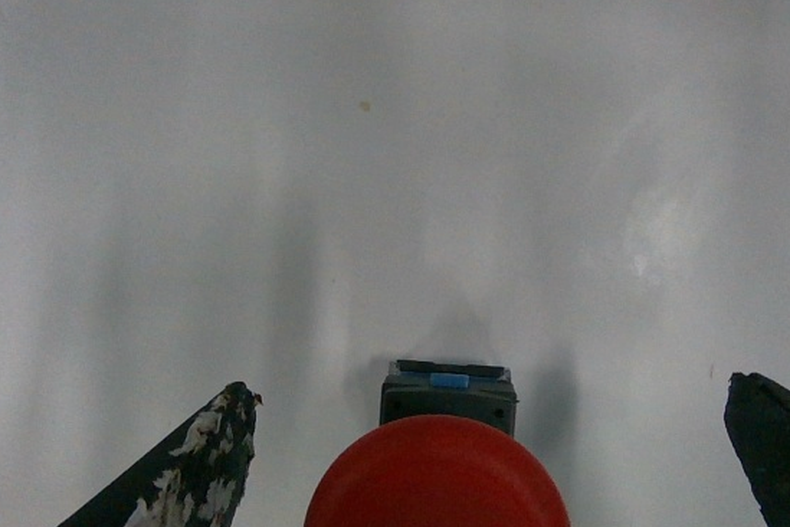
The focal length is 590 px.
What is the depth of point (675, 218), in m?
0.152
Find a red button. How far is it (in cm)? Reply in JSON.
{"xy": [436, 517], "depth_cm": 8.3}
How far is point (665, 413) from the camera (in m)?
0.151
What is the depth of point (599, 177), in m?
0.152
